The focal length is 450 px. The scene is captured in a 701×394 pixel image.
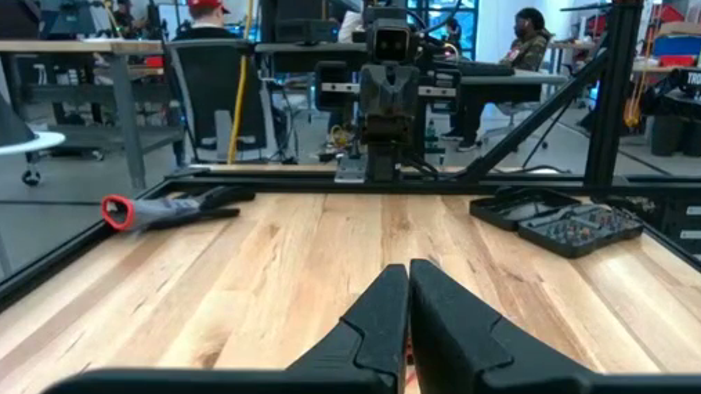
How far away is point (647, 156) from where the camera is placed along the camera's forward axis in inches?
147.87

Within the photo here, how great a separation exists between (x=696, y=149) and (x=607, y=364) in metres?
4.549

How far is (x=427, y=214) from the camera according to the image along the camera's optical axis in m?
0.673

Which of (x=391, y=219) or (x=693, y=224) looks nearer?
(x=391, y=219)

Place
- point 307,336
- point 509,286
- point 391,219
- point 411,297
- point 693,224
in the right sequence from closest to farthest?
point 411,297 < point 307,336 < point 509,286 < point 391,219 < point 693,224

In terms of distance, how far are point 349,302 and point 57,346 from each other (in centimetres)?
25.7

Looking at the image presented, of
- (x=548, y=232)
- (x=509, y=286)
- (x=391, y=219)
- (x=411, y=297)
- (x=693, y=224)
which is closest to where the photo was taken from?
(x=411, y=297)

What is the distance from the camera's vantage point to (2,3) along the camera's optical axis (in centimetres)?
288.8

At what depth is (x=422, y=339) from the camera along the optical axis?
0.089 metres

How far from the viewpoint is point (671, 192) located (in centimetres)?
72.0

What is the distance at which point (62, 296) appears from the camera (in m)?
0.468

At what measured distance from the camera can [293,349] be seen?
15.00 inches

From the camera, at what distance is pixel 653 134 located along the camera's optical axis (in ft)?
13.043

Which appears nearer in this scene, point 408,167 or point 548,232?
point 548,232

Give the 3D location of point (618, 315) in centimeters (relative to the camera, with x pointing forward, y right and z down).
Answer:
(41.3, 25.7, 11.4)

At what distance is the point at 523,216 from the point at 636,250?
5.81 inches

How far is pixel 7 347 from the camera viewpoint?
1.282ft

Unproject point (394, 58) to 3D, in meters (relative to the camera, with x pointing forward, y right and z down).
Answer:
(0.593, 0.059, -0.183)

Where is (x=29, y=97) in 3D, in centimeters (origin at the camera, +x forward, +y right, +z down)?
(347.5, -241.4, -75.1)

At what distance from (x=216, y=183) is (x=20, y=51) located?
8.833ft

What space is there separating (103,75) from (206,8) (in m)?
1.761

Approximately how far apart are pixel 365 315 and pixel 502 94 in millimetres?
1171

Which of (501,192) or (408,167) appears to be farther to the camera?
(408,167)
